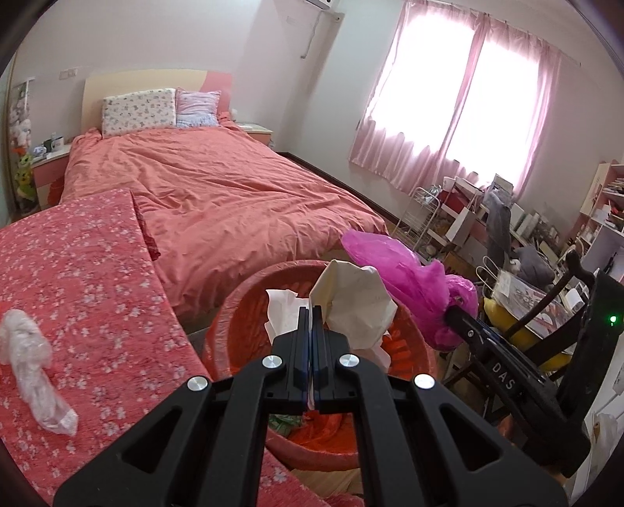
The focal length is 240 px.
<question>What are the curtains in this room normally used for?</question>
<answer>Covering the window to block light and give privacy</answer>
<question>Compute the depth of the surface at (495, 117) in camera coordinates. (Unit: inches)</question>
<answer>The camera is separated from the surface at (495, 117) by 54.2 in.</answer>
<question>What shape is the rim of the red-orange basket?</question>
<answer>Round</answer>
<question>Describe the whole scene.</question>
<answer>This is a bedroom with a bed covered in coral-pink bedding and a window with pink curtains. In front of the bed is a red-orange basket holding some pale crumpled material, with a bright pink plastic bag beside it and a red floral cloth on the left. Shelves and a clutter of household items stand along the right side, and black gripper parts fill the lower foreground.</answer>
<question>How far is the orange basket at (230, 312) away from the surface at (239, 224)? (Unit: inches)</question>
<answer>A string stretched from the orange basket at (230, 312) to the surface at (239, 224) would measure 22.5 in.</answer>
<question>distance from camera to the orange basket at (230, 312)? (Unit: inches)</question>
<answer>Relative to the camera, the orange basket at (230, 312) sits at a depth of 9.8 in.</answer>
